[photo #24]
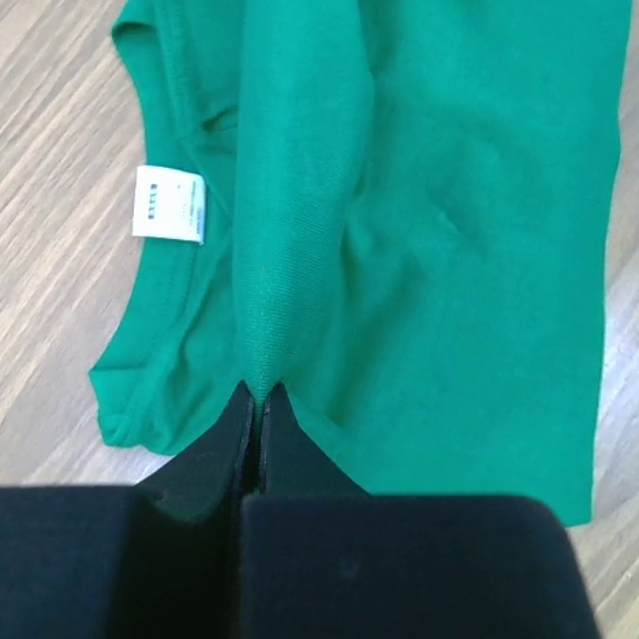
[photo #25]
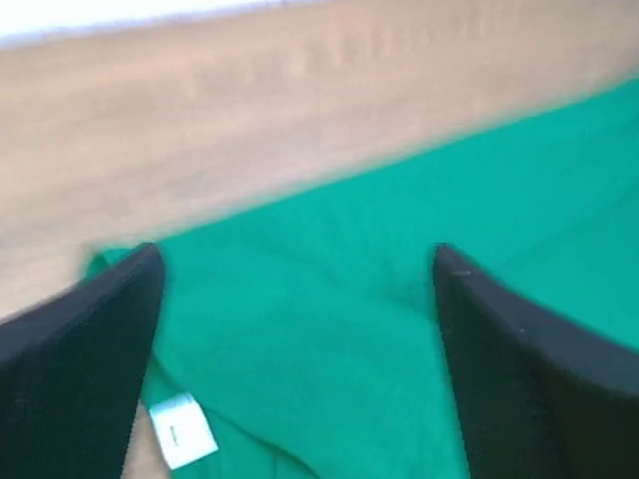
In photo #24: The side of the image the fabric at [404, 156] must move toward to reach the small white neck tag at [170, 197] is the left.
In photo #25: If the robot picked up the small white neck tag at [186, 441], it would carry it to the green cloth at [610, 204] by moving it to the right in the frame.
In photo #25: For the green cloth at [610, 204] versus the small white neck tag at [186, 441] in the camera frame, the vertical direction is up.
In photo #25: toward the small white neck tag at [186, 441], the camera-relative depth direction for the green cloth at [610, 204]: closer
